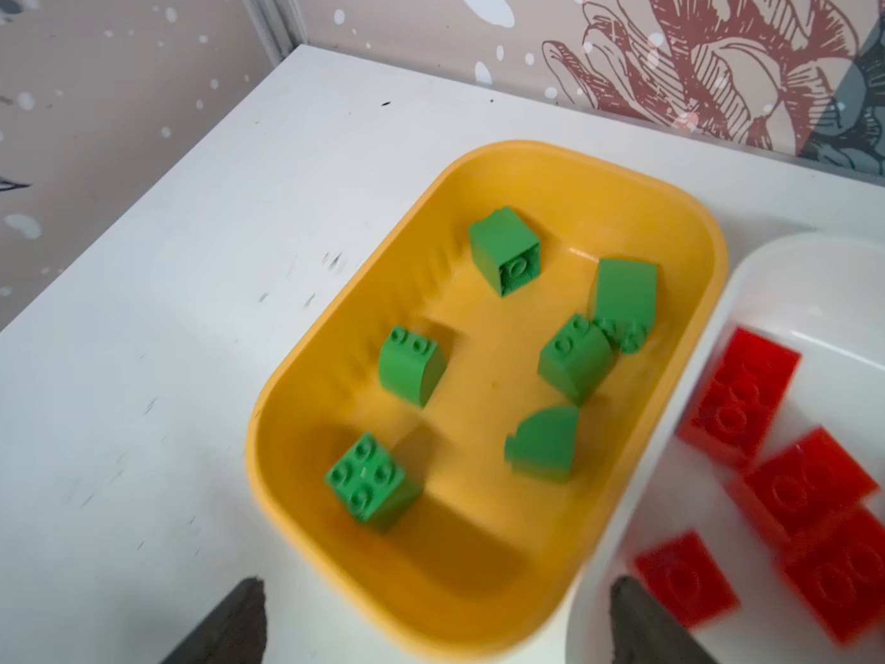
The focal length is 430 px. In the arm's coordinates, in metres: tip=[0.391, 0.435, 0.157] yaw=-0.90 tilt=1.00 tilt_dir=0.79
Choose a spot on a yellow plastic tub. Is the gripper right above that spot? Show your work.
Yellow plastic tub: pixel (463, 579)
Going straight down, the gripper lands at: (486, 606)
Error right in the picture ≈ -0.011 m
Error up in the picture ≈ 0.012 m
Picture right, in the arm's axes = (cos(yaw), sin(yaw)) = (cos(-0.90), sin(-0.90)) = (0.622, -0.783)
Picture up, in the arm's axes = (-sin(yaw), cos(yaw)) = (0.783, 0.622)
Move = error right × picture right + error up × picture up = -0.011 × (0.622, -0.783) + 0.012 × (0.783, 0.622) = (0.003, 0.016) m
New position = tip + move = (0.391, 0.435) + (0.003, 0.016) = (0.394, 0.451) m
Length of the move = √(0.003² + 0.016²) = 0.016 m
Lined up (within 0.02 m)? 0.016 < 0.02, so yes
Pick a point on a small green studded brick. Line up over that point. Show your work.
Small green studded brick: pixel (506, 248)
Going straight down, the gripper lands at: (486, 606)
Error right in the picture ≈ 0.028 m
Error up in the picture ≈ 0.183 m
Picture right, in the arm's axes = (cos(yaw), sin(yaw)) = (cos(-0.90), sin(-0.90)) = (0.622, -0.783)
Picture up, in the arm's axes = (-sin(yaw), cos(yaw)) = (0.783, 0.622)
Move = error right × picture right + error up × picture up = 0.028 × (0.622, -0.783) + 0.183 × (0.783, 0.622) = (0.161, 0.092) m
New position = tip + move = (0.391, 0.435) + (0.161, 0.092) = (0.552, 0.527) m
Length of the move = √(0.161² + 0.092²) = 0.185 m
Lined up to begin with (within 0.02 m)? 0.185 ≥ 0.02, so no
